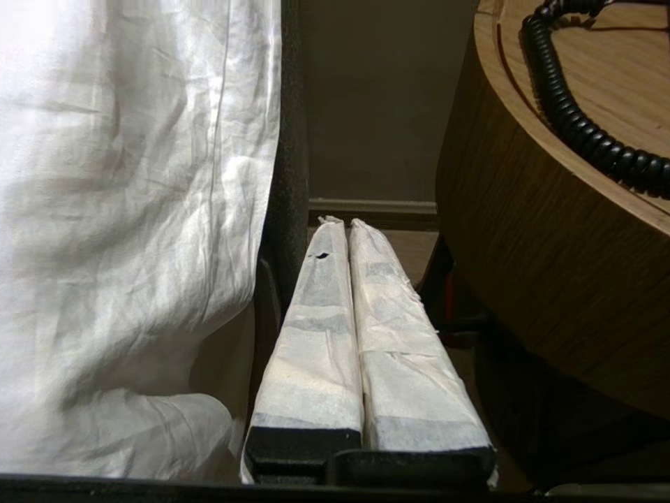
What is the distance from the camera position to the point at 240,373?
0.40 m

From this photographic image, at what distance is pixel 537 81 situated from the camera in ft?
0.93

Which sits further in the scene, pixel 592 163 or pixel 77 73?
pixel 592 163

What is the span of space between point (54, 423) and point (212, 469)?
0.11 meters

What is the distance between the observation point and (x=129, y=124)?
0.697 feet

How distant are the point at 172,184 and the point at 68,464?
135mm

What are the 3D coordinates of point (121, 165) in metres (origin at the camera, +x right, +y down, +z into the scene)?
(-0.097, -0.039, 0.203)

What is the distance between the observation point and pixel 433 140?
2.487 feet

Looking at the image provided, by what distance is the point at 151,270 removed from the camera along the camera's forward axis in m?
0.21

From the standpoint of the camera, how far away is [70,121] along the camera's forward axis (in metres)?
0.18

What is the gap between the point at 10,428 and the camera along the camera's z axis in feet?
0.48

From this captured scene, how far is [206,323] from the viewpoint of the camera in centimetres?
23.9

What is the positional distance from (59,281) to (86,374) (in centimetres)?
3.7

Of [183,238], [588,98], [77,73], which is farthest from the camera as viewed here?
[588,98]

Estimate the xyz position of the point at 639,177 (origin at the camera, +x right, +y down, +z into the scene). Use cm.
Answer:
(15.3, -3.7, 24.1)

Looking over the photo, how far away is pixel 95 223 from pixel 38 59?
0.07 metres

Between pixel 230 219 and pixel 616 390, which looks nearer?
pixel 230 219
